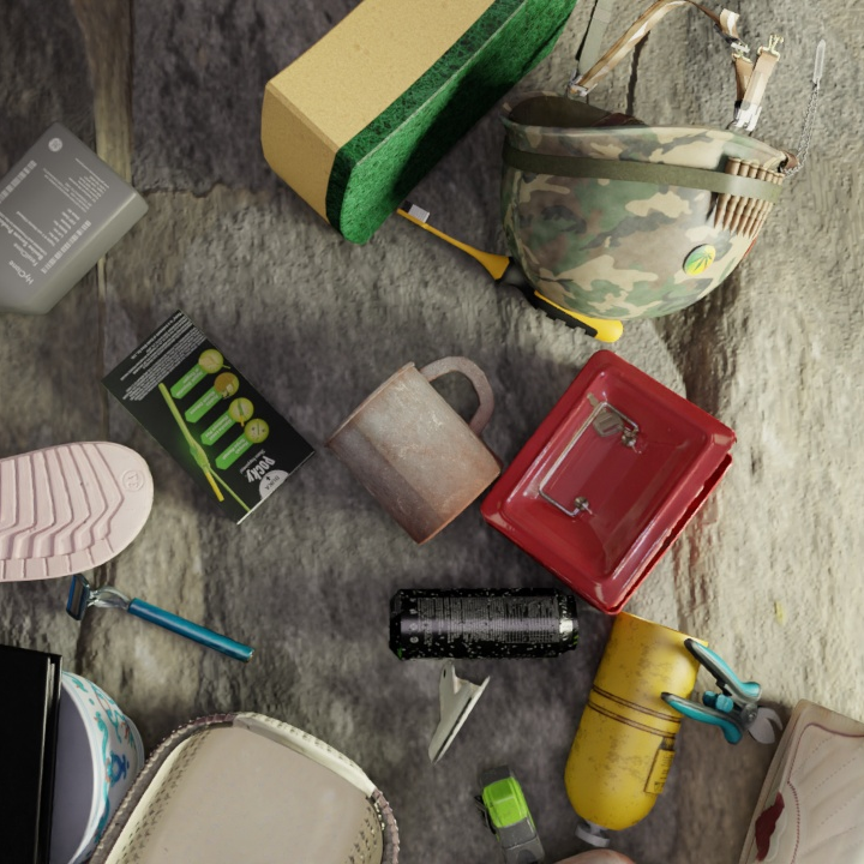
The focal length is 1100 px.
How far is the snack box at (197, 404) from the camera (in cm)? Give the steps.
Endpoints: (141, 343), (278, 488)
Physical size ≈ 15.2 cm
Size in the image = √((278 - 141)² + (488 - 343)²) = 199 px
Depth = focal length × physical size / size in the image = 1100 × 15.2 / 199 = 84.0 cm
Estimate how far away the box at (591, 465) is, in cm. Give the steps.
Endpoints: (676, 393), (544, 567)
Physical size ≈ 16.1 cm
Size in the image = √((676 - 544)² + (567 - 393)²) = 218 px
Depth = focal length × physical size / size in the image = 1100 × 16.1 / 218 = 81.2 cm
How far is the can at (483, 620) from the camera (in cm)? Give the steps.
Endpoints: (389, 623), (578, 623)
Physical size ≈ 14.0 cm
Size in the image = 578 - 389 = 189 px
Depth = focal length × physical size / size in the image = 1100 × 14.0 / 189 = 81.5 cm
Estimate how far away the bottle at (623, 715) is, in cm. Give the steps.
Endpoints: (664, 625), (592, 843)
Physical size ≈ 16.9 cm
Size in the image = √((664 - 592)² + (843 - 625)²) = 230 px
Depth = focal length × physical size / size in the image = 1100 × 16.9 / 230 = 80.8 cm
